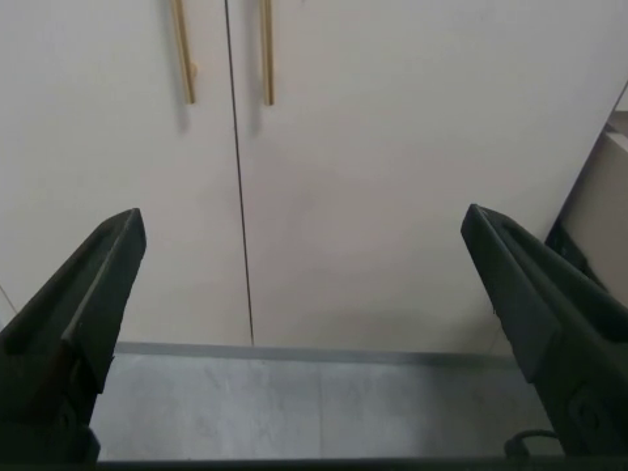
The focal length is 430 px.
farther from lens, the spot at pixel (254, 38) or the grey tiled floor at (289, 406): the grey tiled floor at (289, 406)
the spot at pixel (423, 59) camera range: 0.430 metres
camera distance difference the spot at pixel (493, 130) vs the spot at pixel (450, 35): 0.066 metres
